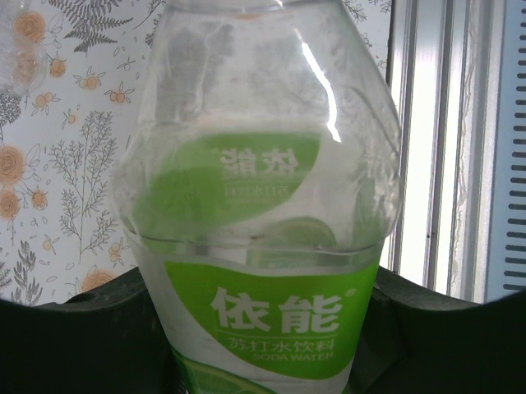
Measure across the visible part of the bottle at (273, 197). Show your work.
Physical size ≈ 27.1 cm
Opposite edges: (113, 197), (399, 197)
Size in the image = 399 - 113 = 286 px
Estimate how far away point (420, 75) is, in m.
0.28
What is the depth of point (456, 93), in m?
0.28
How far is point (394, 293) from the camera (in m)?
0.08
